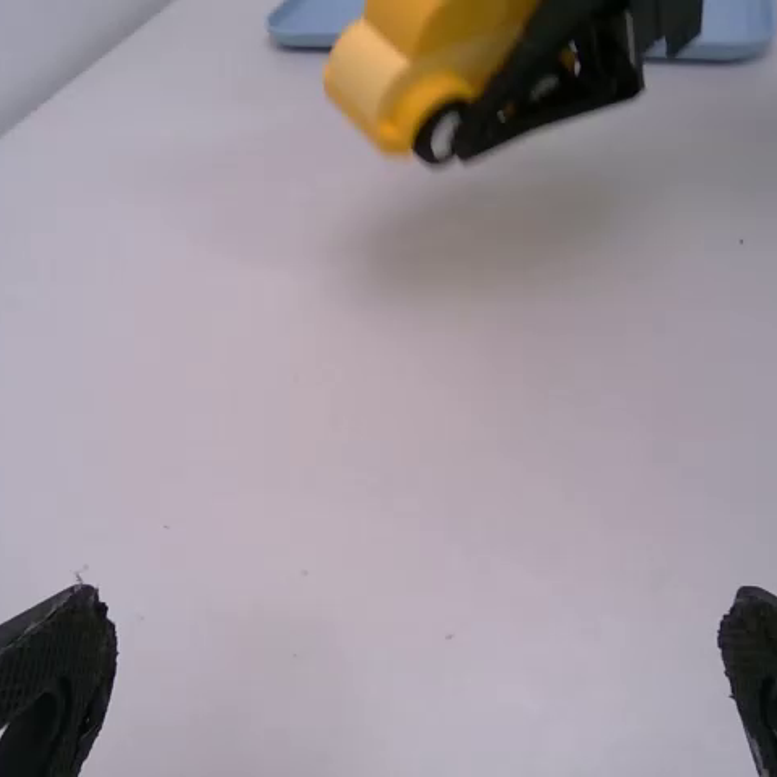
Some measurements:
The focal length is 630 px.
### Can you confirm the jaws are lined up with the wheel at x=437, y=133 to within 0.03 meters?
Nope.

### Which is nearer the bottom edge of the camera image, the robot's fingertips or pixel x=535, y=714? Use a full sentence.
Pixel x=535, y=714 is nearer the bottom of the camera image than the robot's fingertips.

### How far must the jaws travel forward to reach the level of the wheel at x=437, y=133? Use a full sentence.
Along where the gripper points, the separation between its tips and the wheel at x=437, y=133 is 193 millimeters.

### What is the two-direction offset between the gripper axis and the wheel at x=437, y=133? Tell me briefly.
The gripper should go 11 millimeters right and 56 millimeters up.

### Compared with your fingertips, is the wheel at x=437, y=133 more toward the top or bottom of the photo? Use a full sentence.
The wheel at x=437, y=133 is nearer the top of the photo than the fingertips.

